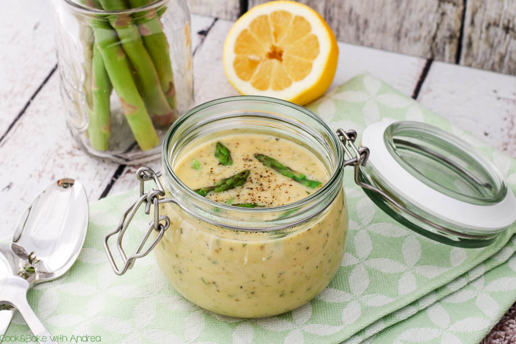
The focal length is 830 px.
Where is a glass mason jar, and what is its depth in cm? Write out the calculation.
Pixel: (251, 236)
Opposite edges: (244, 316), (258, 98)
Span in the image = √((258 - 244)² + (316 - 98)²) = 218 px
Physical span ≈ 10.6 cm
Depth = focal length · physical span / span in the image = 830 · 10.6 / 218 = 40.4 cm
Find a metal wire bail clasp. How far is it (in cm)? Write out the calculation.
Pixel: (129, 215)
Opposite edges: (118, 274), (158, 172)
Span in the image = √((158 - 118)² + (274 - 172)²) = 110 px
Physical span ≈ 5.2 cm
Depth = focal length · physical span / span in the image = 830 · 5.2 / 110 = 39.2 cm
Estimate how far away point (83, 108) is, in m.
0.517
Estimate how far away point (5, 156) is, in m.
0.538
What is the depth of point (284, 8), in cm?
57.2
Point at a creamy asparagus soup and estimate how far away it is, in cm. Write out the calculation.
Pixel: (245, 252)
Opposite edges: (247, 316), (256, 133)
Span in the image = √((256 - 247)² + (316 - 133)²) = 183 px
Physical span ≈ 9.0 cm
Depth = focal length · physical span / span in the image = 830 · 9.0 / 183 = 40.8 cm
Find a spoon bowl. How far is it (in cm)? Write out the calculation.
Pixel: (53, 229)
Opposite edges: (35, 282), (72, 179)
Span in the image = √((72 - 35)² + (282 - 179)²) = 109 px
Physical span ≈ 6.0 cm
Depth = focal length · physical span / span in the image = 830 · 6.0 / 109 = 45.7 cm
